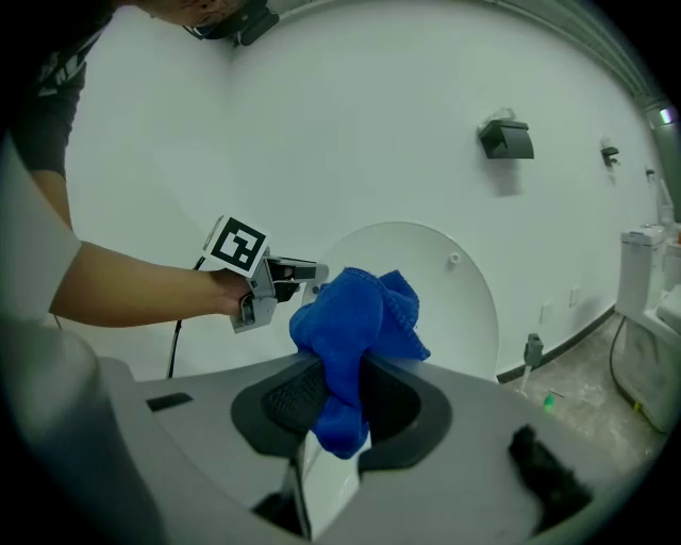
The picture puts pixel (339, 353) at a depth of 0.09 m.
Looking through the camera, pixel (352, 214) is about 0.53 m away.
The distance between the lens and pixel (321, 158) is 0.51 m.
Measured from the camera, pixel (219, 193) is 0.56 m away.
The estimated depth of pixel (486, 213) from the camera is 0.42 m.
